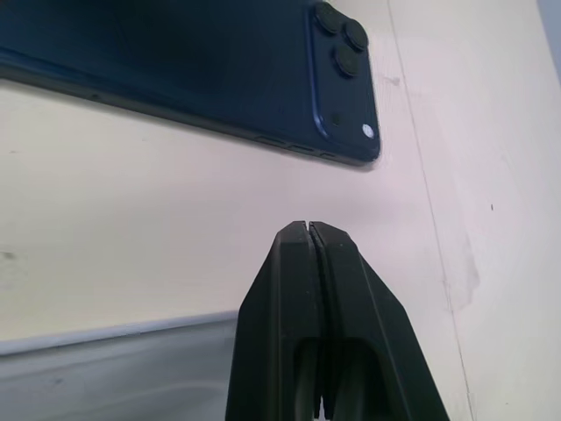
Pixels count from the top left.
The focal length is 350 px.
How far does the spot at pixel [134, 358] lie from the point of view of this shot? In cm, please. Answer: 9.1
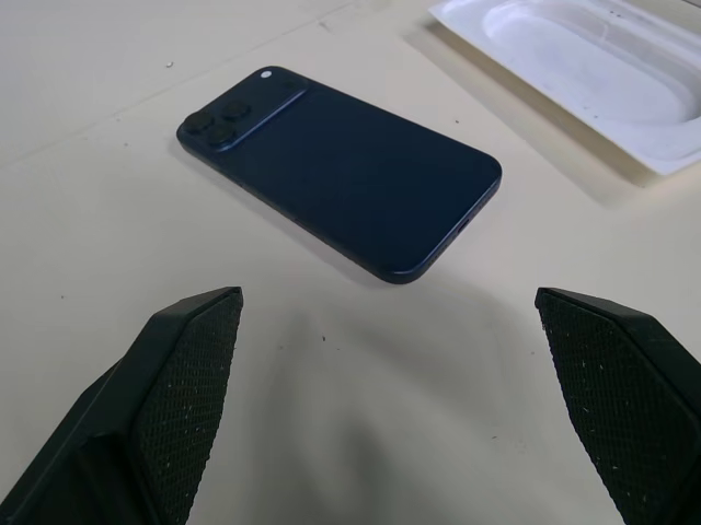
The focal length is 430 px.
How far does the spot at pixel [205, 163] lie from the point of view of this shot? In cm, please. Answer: 21.3
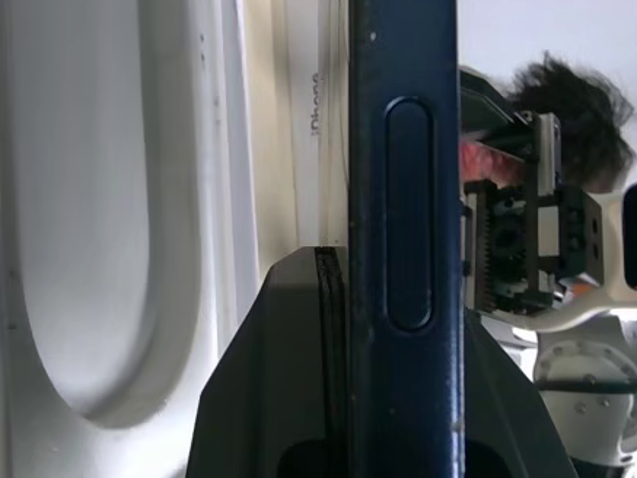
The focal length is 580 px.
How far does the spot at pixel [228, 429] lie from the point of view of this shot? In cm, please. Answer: 6.3
